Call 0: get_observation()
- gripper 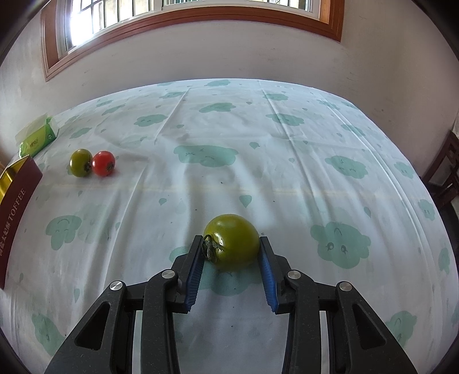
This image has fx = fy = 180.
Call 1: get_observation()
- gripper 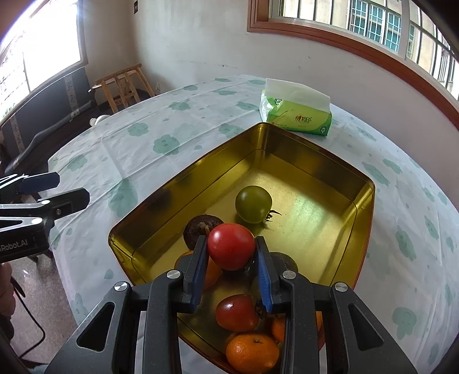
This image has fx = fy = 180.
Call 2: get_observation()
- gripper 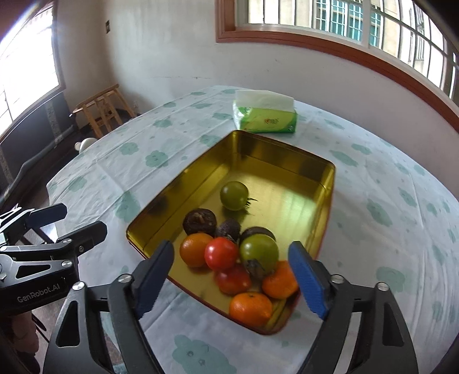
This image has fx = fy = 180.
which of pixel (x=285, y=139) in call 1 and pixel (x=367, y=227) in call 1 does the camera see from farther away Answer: Pixel (x=285, y=139) in call 1 sits farther back.
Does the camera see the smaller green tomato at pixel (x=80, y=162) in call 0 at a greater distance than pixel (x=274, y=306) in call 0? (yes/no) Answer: yes
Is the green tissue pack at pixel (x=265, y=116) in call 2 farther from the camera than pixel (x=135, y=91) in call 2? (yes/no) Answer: no
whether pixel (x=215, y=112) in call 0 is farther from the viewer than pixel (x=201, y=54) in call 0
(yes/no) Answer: no
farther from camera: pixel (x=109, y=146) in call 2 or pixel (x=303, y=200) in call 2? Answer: My answer is pixel (x=109, y=146) in call 2.
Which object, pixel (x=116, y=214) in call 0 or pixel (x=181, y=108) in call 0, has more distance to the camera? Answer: Pixel (x=181, y=108) in call 0 is farther.
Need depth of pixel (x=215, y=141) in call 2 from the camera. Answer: Somewhere near 34.8 centimetres.
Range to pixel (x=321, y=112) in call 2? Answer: Looks like 48.4 centimetres.
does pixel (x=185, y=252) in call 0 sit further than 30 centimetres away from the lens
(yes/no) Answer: no
